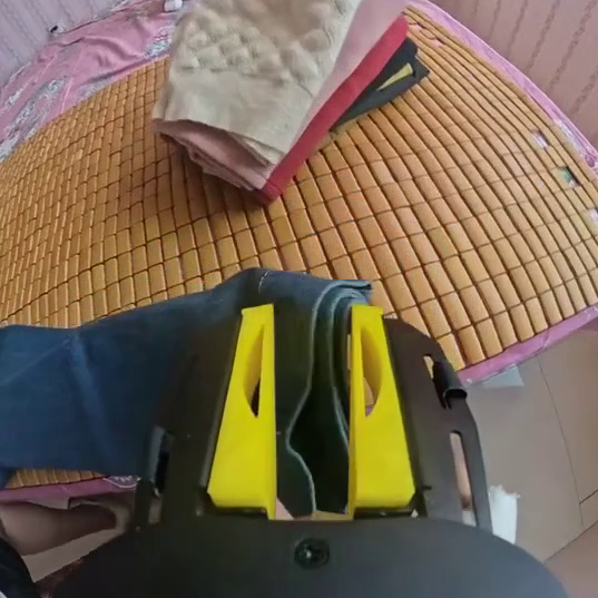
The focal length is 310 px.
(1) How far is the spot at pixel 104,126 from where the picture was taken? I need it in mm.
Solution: roughly 518 mm
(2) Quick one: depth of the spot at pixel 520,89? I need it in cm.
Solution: roughly 40.3 cm
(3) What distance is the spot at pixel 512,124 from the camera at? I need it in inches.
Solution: roughly 14.9 in
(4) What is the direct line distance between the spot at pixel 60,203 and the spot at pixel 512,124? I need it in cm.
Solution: roughly 78.6 cm
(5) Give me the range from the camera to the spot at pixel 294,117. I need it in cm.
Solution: roughly 26.5 cm
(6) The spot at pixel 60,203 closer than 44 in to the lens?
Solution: yes
